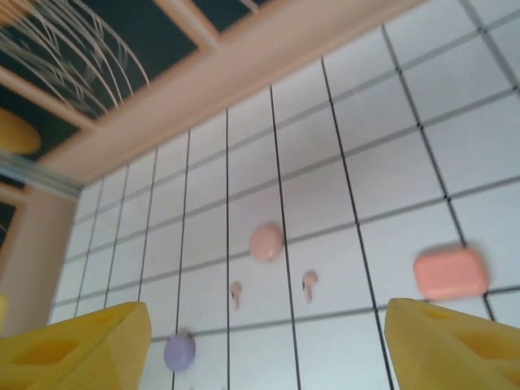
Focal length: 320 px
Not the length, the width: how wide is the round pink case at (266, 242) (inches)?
1.9 in

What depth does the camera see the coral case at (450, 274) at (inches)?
11.6 in

